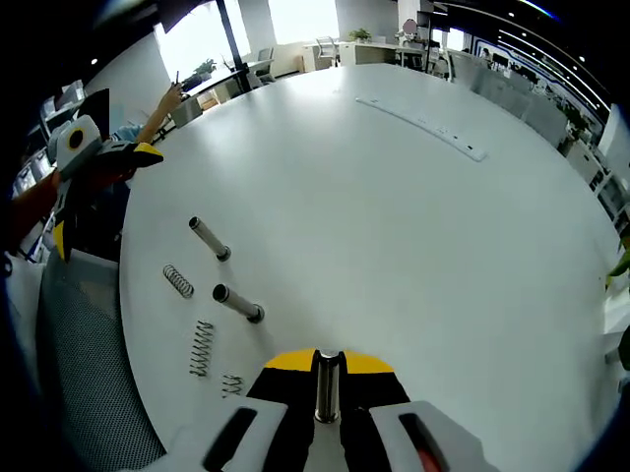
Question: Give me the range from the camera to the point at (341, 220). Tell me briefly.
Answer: Approximately 21.0 cm.

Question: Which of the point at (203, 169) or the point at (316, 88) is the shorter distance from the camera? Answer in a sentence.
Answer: The point at (203, 169) is the nearer one.

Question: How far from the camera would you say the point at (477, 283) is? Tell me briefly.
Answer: 16.0 cm or so.

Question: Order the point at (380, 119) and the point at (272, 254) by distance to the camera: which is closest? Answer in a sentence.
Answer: It looks like the point at (272, 254) is nearer.

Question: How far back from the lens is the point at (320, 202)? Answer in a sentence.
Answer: The depth is 22.5 cm.

